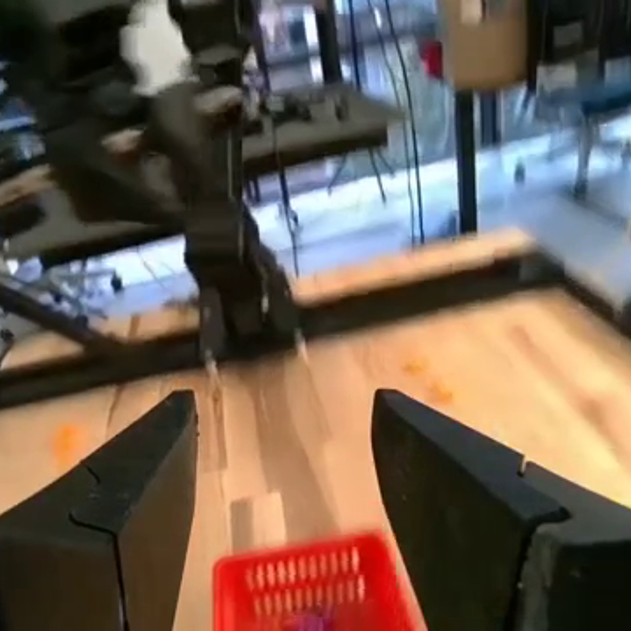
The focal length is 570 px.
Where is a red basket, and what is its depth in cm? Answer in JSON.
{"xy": [319, 586], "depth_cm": 37.6}
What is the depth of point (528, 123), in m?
3.199
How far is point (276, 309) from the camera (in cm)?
69.1
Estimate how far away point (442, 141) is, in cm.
327.6
